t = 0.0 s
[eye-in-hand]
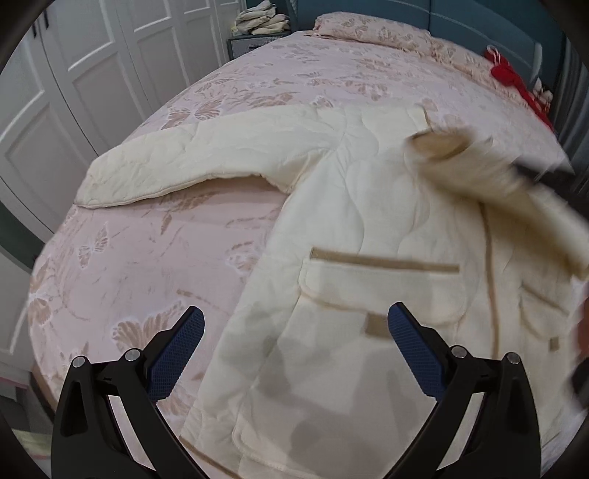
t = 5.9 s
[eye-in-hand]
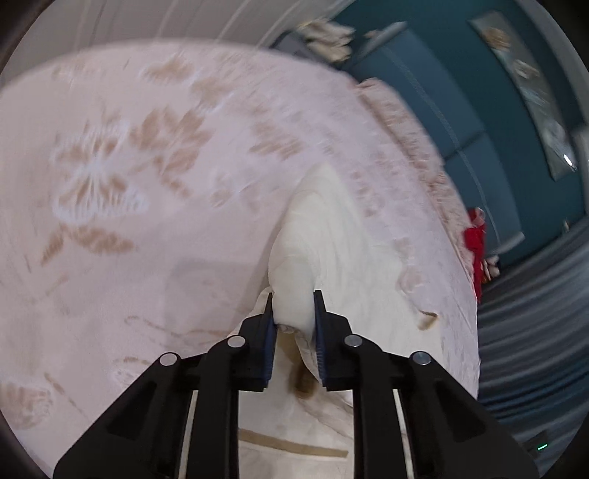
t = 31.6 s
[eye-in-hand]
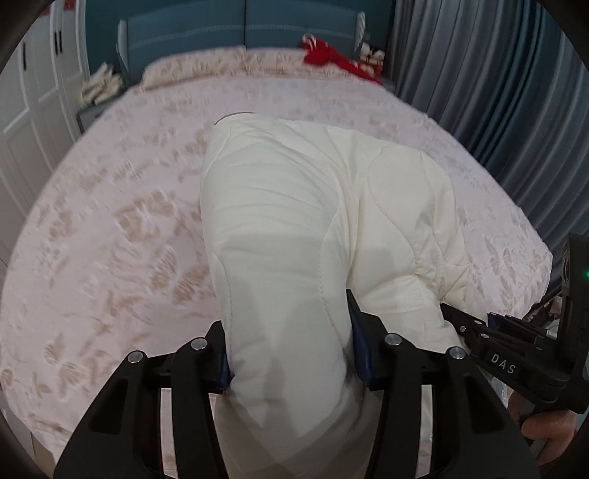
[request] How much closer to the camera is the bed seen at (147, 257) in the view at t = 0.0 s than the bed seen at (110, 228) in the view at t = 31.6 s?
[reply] 4.7 inches
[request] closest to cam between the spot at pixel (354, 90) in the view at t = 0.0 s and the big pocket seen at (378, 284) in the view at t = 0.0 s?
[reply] the big pocket seen at (378, 284) in the view at t = 0.0 s
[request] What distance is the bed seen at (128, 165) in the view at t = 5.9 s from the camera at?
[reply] roughly 6.2 inches
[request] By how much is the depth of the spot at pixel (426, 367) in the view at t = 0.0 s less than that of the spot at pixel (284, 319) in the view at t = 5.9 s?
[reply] 1.4 inches
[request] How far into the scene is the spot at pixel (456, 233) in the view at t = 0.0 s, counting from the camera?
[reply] roughly 8.2 inches
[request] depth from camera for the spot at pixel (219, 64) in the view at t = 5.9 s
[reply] roughly 11.9 inches
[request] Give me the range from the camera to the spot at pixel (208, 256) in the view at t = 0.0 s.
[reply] roughly 8.8 inches
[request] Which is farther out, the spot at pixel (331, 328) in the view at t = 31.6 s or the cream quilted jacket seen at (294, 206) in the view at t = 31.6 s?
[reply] the cream quilted jacket seen at (294, 206) in the view at t = 31.6 s
